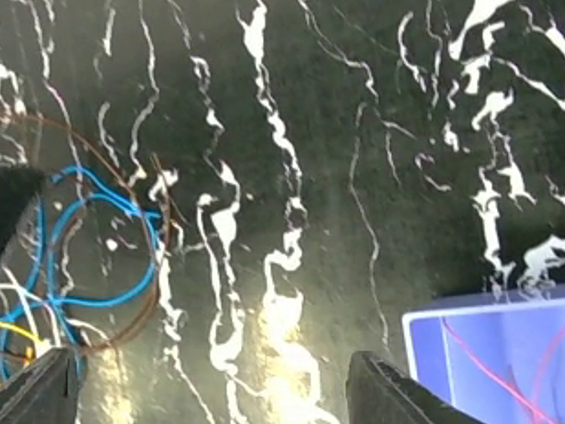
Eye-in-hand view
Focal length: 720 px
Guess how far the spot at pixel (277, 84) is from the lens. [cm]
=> about 40.9cm
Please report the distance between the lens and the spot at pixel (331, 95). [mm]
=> about 397mm
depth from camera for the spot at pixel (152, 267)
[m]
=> about 0.435m
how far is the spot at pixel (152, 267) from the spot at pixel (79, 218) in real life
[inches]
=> about 2.5in
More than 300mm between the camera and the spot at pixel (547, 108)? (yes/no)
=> yes
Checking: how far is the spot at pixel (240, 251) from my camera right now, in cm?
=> about 41.5cm
